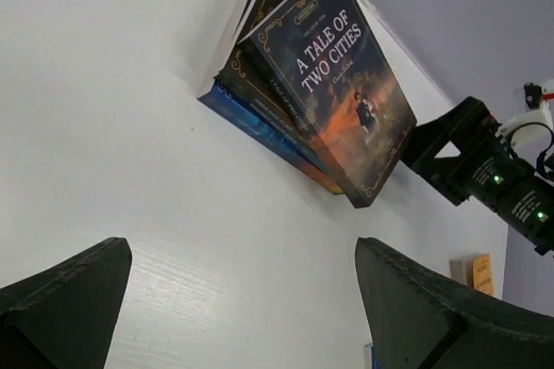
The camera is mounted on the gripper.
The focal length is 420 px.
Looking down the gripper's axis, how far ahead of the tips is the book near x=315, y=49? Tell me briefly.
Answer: Close to 274mm.
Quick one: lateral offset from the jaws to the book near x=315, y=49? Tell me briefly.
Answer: Approximately 60mm right.
